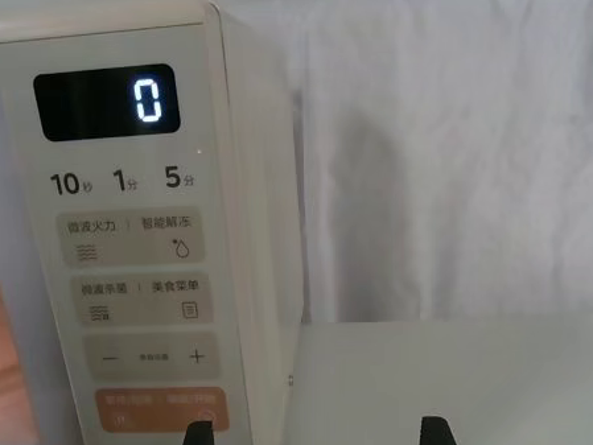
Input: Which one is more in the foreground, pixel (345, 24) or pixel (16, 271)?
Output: pixel (16, 271)
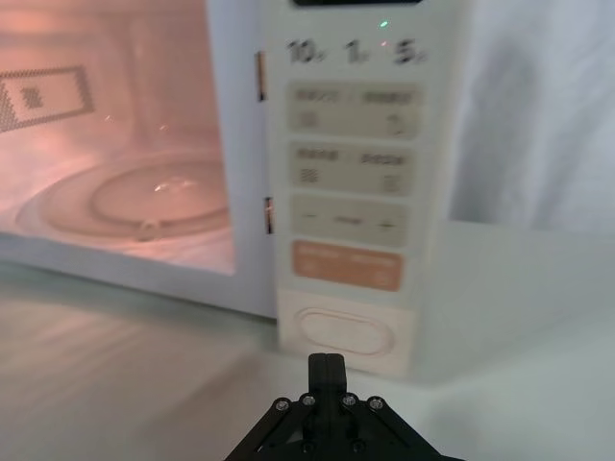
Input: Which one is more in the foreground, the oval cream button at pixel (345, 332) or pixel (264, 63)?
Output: pixel (264, 63)
